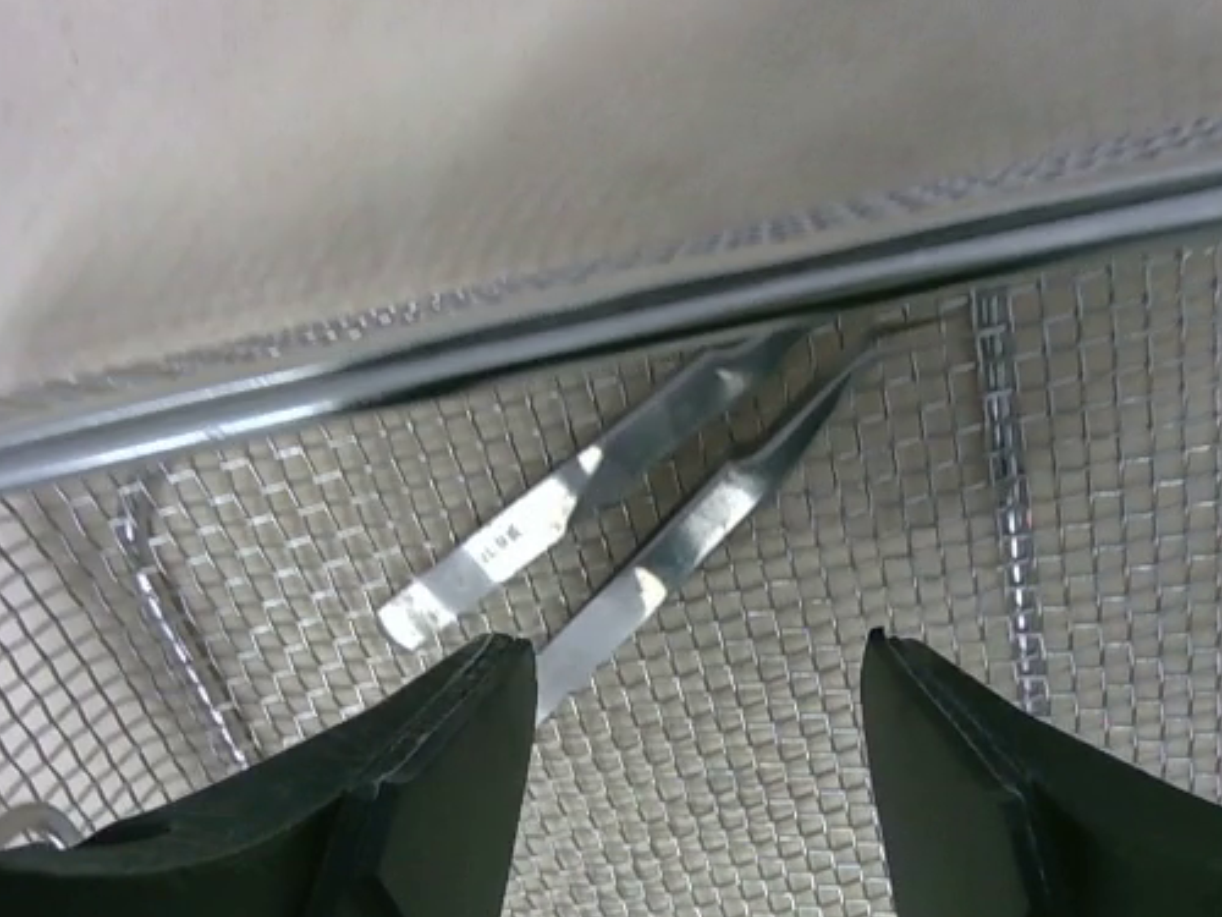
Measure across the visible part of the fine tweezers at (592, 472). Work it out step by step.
Physical size ~ 1.0 cm
Edge pixels: (577, 453), (615, 501)
Apparent size = sqrt((615 - 577)**2 + (501 - 453)**2) = 61 px
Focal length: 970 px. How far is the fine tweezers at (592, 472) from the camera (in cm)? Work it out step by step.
Distance from the camera = focal length * physical size / apparent size = 970 * 1.0 / 61 = 15.9 cm
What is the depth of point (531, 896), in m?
0.209
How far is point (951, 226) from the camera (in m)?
0.079
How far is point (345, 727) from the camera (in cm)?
10.1
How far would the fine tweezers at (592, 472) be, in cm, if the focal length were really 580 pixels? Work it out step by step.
Distance from the camera = focal length * physical size / apparent size = 580 * 1.0 / 61 = 9.5 cm
